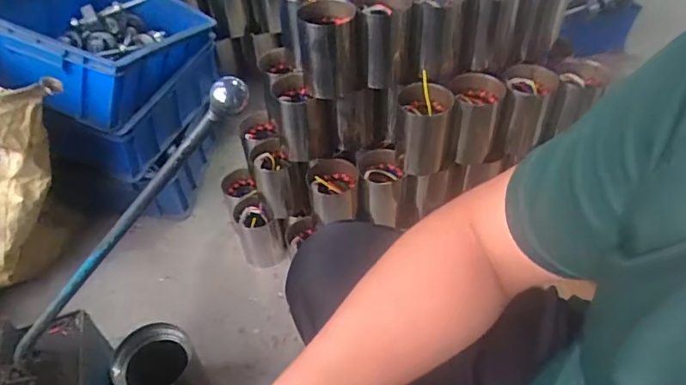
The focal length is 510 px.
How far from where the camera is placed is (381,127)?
1002mm

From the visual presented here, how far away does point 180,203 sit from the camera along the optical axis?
1193 millimetres

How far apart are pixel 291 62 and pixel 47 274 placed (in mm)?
725

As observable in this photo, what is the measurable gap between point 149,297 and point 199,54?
22.55 inches

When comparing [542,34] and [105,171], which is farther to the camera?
[105,171]

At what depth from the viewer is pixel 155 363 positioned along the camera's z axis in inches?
32.26

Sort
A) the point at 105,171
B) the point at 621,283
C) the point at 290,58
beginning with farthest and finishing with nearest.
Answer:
the point at 105,171, the point at 290,58, the point at 621,283

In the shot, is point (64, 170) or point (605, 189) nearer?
point (605, 189)

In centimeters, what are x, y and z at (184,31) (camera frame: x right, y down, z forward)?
(-35.1, -35.6, 113.5)

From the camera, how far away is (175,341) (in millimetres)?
829

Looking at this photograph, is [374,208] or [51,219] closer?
[374,208]

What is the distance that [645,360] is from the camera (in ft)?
0.886

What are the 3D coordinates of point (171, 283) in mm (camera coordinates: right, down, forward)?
(-375, 198, 1121)

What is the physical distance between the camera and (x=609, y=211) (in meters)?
0.304

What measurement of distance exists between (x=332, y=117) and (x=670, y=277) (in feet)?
2.387

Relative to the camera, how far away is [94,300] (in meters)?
1.075

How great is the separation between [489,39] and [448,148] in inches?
8.00

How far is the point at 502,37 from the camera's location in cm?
90.1

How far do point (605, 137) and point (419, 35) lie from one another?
0.634 metres

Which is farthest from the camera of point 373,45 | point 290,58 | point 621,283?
point 290,58

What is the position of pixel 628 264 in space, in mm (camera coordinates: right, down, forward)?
(154, 39, 276)

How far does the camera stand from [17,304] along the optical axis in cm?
108.3

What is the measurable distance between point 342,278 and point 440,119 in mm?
400
